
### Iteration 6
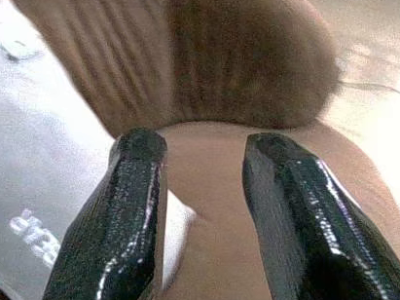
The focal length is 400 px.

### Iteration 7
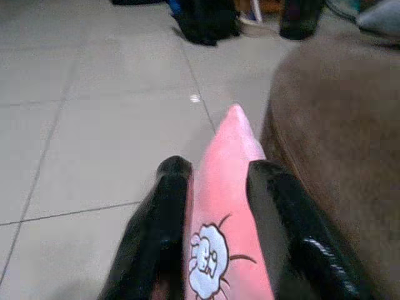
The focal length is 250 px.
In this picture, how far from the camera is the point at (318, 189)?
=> about 25.1 cm
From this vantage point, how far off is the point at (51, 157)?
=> about 80.4 cm
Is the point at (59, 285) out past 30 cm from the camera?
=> yes
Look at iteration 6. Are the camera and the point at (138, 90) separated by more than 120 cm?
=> no
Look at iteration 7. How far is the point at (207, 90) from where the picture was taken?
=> about 105.9 cm
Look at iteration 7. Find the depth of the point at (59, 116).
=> about 93.7 cm
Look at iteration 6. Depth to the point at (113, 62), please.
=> about 68.1 cm
